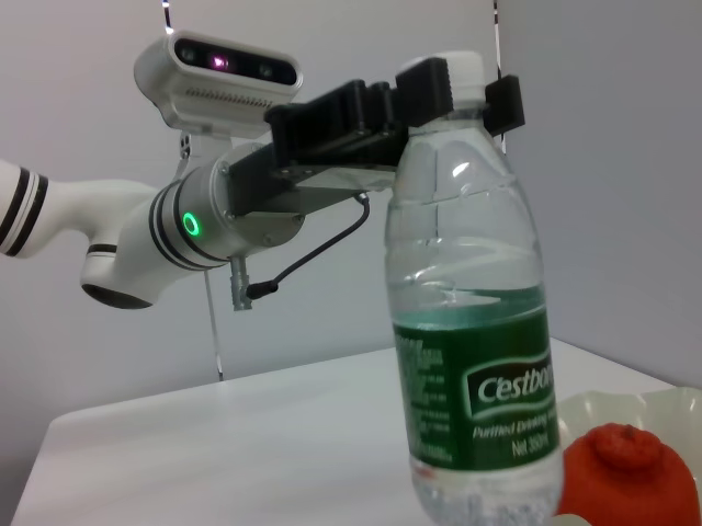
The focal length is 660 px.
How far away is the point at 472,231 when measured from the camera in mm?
240

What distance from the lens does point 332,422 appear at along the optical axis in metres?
0.65

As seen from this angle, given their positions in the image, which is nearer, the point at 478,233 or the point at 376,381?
the point at 478,233

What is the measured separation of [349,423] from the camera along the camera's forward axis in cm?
64.0

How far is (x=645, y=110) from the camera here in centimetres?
64.8

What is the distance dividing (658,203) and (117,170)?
577mm

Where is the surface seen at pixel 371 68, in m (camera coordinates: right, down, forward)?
(0.016, -0.244, 0.830)

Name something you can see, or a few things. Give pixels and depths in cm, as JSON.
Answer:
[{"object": "fruit plate", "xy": [671, 401], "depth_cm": 48.7}, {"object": "bottle", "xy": [474, 330], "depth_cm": 23.2}, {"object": "orange", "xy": [631, 468], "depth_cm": 39.1}]

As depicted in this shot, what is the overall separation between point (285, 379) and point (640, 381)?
384 mm

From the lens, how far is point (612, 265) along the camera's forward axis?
72.2 cm

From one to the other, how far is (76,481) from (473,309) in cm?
47.6

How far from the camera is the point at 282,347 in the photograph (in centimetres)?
84.3

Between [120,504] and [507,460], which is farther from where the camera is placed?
[120,504]

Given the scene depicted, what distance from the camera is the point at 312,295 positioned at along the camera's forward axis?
846 mm

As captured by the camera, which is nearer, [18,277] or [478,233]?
[478,233]

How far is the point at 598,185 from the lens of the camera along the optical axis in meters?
0.73

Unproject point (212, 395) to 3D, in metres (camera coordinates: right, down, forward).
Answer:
(-0.165, 0.148, 0.754)

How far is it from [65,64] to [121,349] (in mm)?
325
